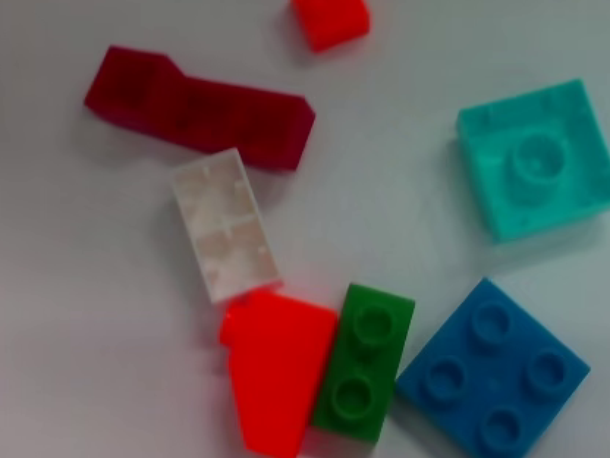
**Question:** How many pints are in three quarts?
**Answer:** Six pints

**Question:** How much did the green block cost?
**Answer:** The photo doesn't show what the green block cost.

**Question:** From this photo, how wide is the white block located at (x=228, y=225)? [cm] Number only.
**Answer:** 1.6

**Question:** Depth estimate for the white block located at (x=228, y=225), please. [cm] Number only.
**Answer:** 19.6

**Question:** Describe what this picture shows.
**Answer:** Colourful plastic toy building blocks are scattered on a plain, pale surface.

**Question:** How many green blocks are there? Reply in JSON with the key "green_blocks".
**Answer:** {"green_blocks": 1}

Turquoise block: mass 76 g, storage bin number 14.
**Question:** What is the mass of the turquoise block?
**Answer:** The turquoise block has a mass of 76 g.

